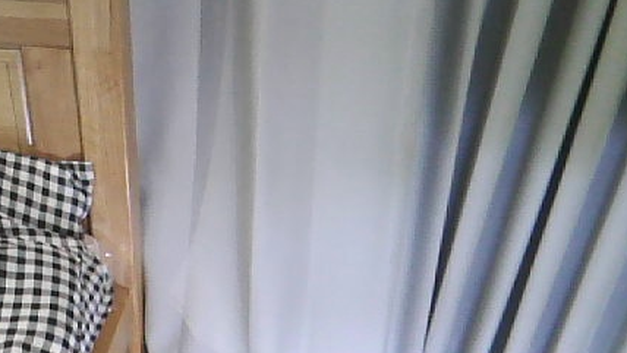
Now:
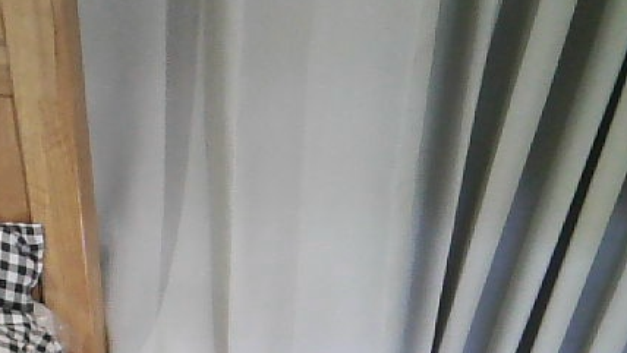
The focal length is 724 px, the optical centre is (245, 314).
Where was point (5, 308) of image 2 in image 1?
[60, 233]
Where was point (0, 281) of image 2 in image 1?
[57, 211]
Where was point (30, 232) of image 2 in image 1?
[82, 168]
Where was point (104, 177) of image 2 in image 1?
[144, 126]
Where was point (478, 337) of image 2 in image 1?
[475, 283]
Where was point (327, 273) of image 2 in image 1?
[339, 213]
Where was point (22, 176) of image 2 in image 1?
[77, 119]
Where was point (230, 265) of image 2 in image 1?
[254, 203]
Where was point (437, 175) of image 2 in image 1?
[438, 128]
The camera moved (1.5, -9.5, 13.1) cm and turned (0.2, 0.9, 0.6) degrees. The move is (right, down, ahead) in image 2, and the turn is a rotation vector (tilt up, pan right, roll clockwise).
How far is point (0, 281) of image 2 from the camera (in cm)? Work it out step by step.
In image 1: (57, 211)
Lens distortion: small
Without the rotation = (57, 211) rotated by (-0.2, -0.9, -0.6) degrees = (44, 215)
Parallax in y = 215 - 281 = -66 px
Pixels from centre = 215 - 314 = -99 px
Depth = (focal length · move down - pixels from centre · move ahead) / parallax = (724 · (-9.5) - (-99) · 13.1) / (-66) = (-6878 - (-1296.9)) / (-66) = -5581.1 / (-66) = 84.6 cm
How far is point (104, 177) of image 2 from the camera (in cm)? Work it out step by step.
In image 1: (144, 126)
Lens distortion: small
Without the rotation = (144, 126) rotated by (-0.2, -0.9, -0.6) degrees = (131, 129)
Parallax in y = 129 - 177 = -48 px
Pixels from centre = 129 - 314 = -185 px
Depth = (focal length · move down - pixels from centre · move ahead) / parallax = (724 · (-9.5) - (-185) · 13.1) / (-48) = (-6878 - (-2423.5)) / (-48) = -4454.5 / (-48) = 92.8 cm
